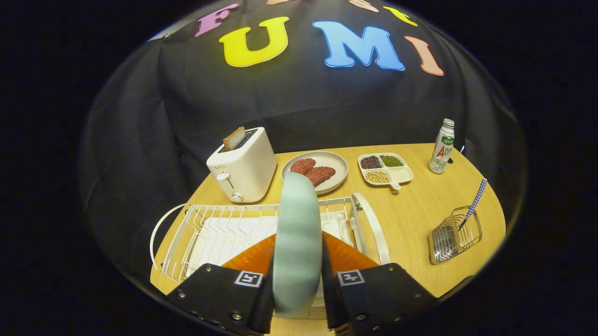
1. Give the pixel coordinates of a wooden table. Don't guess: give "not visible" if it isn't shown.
<406, 214>
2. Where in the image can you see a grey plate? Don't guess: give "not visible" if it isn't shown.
<338, 165>
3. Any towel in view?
No
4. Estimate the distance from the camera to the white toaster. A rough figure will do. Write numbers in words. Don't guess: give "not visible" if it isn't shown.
Three hundred twenty-nine millimetres
